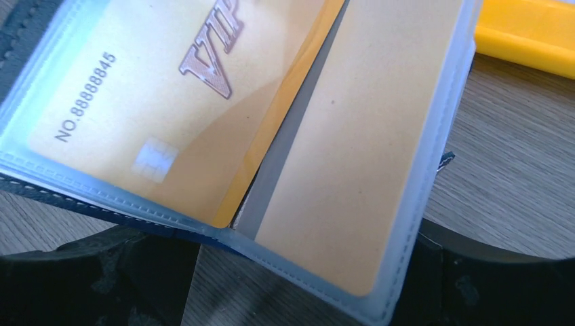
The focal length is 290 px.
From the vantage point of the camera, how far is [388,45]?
8.2 centimetres

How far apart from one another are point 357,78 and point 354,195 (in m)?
0.033

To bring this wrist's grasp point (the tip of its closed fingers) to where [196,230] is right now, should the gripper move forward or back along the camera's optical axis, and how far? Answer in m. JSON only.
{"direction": "back", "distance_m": 0.068}

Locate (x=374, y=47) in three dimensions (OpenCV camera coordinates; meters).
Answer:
(0.024, -0.033, 0.083)

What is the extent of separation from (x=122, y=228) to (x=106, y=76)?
1.97 inches

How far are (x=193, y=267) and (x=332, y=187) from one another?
8.7cm

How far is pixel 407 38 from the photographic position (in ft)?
0.265

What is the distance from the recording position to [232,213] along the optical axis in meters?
0.083

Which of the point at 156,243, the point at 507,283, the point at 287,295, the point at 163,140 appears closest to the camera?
the point at 507,283

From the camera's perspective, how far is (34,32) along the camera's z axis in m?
0.061

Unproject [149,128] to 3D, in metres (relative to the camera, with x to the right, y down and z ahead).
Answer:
(-0.034, -0.009, 0.070)

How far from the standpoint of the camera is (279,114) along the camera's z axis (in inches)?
3.34

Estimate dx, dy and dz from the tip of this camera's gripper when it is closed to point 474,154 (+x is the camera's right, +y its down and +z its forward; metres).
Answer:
(0.105, -0.022, 0.010)

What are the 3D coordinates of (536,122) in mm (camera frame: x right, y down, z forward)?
(141, -24, 166)

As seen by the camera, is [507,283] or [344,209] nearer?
[507,283]

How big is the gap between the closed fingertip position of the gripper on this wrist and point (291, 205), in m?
0.071

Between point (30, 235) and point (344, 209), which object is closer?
point (344, 209)

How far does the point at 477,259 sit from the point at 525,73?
177 mm

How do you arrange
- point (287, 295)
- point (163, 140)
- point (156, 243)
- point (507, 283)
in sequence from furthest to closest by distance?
point (287, 295)
point (156, 243)
point (163, 140)
point (507, 283)

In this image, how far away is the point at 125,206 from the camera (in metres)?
0.071

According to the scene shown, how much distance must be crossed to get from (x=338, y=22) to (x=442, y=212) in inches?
4.33

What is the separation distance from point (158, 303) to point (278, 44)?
91 millimetres

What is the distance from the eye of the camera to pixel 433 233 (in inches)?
3.51

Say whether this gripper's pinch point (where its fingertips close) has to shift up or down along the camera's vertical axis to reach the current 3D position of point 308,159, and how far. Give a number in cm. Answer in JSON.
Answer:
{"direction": "up", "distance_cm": 1.8}

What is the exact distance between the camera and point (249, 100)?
0.081 meters

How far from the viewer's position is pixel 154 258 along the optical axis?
9.4 centimetres

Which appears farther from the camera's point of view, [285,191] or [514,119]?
[514,119]
